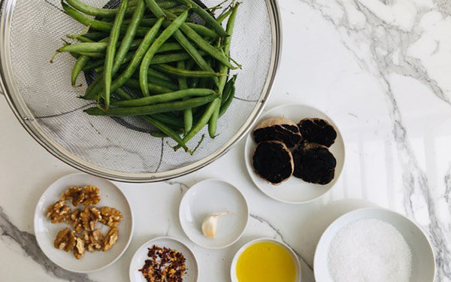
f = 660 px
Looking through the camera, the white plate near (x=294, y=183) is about 0.690 meters away.
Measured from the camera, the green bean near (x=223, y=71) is 0.608 meters away.
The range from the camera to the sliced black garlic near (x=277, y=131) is 0.664 meters.
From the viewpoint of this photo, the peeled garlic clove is 0.677 meters away.
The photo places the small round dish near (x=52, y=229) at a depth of 0.679 meters.
